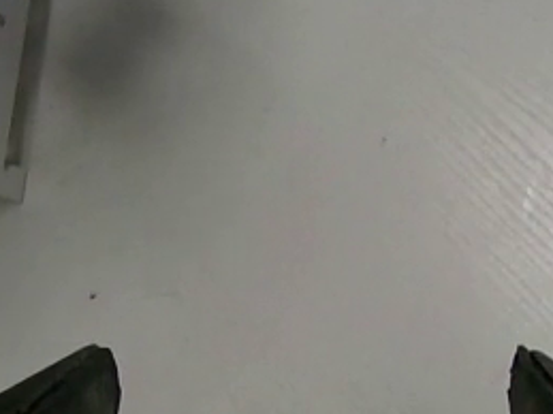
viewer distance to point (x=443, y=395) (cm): 38
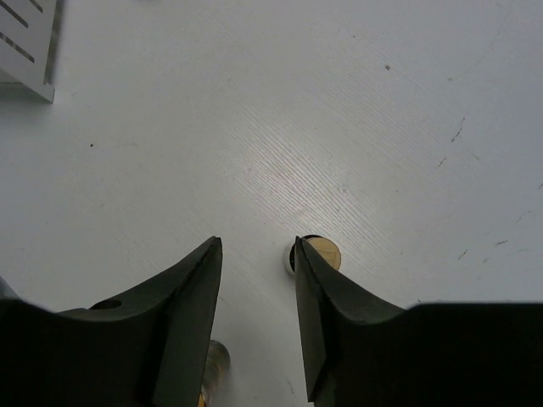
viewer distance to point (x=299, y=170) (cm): 37
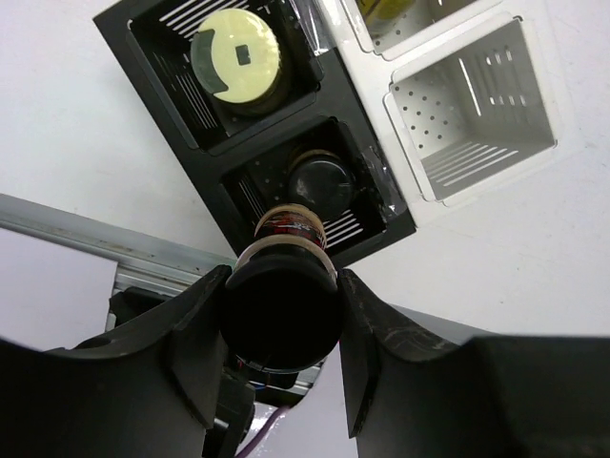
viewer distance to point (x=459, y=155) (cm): 28
